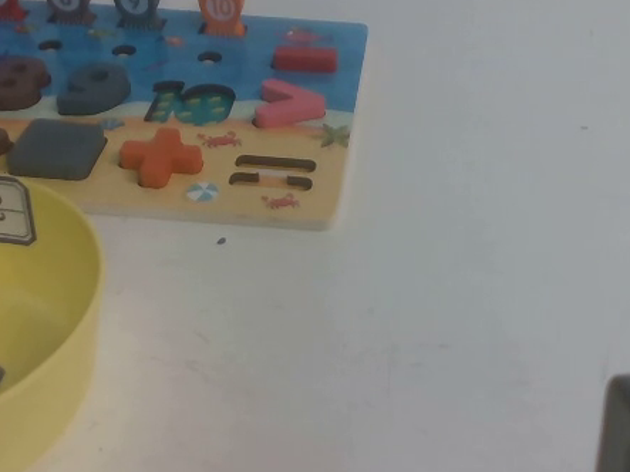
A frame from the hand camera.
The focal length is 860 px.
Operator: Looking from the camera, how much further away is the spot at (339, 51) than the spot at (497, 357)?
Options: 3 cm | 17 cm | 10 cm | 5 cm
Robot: 17 cm
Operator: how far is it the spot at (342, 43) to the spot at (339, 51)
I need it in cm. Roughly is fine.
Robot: 1 cm.
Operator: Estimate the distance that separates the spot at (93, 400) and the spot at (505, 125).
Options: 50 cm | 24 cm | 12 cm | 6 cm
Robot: 24 cm
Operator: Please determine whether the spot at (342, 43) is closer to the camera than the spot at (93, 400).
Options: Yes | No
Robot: No
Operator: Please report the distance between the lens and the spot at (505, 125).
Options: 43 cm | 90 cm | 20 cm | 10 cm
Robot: 43 cm
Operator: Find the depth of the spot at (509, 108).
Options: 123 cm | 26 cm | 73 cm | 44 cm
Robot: 44 cm
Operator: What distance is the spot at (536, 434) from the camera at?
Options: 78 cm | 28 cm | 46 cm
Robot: 28 cm
